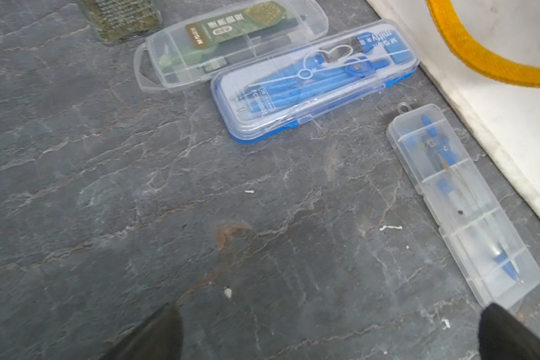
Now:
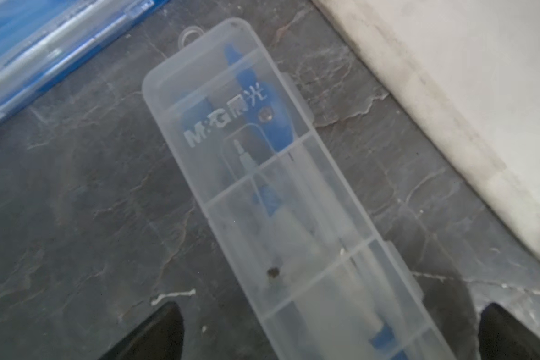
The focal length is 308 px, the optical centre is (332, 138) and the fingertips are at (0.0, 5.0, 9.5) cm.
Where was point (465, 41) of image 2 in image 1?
[521, 138]
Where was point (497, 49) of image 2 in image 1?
[535, 144]
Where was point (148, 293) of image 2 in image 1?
[378, 224]
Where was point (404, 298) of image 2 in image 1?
[513, 236]
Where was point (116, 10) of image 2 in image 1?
[370, 87]
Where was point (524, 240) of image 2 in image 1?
out of view
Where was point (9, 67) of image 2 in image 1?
[326, 97]
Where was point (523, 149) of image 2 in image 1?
out of view
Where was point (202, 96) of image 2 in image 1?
[417, 134]
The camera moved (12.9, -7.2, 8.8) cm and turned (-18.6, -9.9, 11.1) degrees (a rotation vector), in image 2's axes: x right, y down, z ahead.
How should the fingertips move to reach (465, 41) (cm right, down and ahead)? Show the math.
Match in image 1: (521, 138)
Lens distortion: small
Corrected for the turn = (521, 138) rotated by (18.6, 9.9, -11.1) degrees = (609, -25)
Parallax in x = 609 - 465 = 144 px
Pixels from centre = 609 - 332 = 277 px
Depth = (focal length × move right - pixels from centre × move ahead) / parallax = (308 × 12.9 - 277 × 8.8) / 144 = (3973.2 - 2437.6) / 144 = 1535.6 / 144 = 10.7 cm
Right of the camera ≈ 4.6 cm
Down from the camera ≈ -3.1 cm
Offset = (right, down, depth) - fingertips = (4.6, -3.1, 10.7) - (0.0, 5.0, 9.5) = (4.6, -8.1, 1.2) cm
Would closing now pinch that exact spot? no
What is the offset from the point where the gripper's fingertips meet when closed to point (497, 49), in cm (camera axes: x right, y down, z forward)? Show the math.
Match in image 1: (535, 144)
Lens distortion: small
Corrected for the turn = (535, 144) rotated by (18.6, 9.9, -11.1) degrees = (629, -22)
Parallax in x = 629 - 497 = 132 px
Pixels from centre = 629 - 332 = 297 px
Depth = (focal length × move right - pixels from centre × move ahead) / parallax = (308 × 12.9 - 297 × 8.8) / 132 = (3973.2 - 2613.6) / 132 = 1359.6 / 132 = 10.3 cm
Right of the camera ≈ 5.5 cm
Down from the camera ≈ -2.8 cm
Offset = (right, down, depth) - fingertips = (5.5, -2.8, 10.3) - (0.0, 5.0, 9.5) = (5.5, -7.8, 0.8) cm
Would closing now pinch that exact spot? no
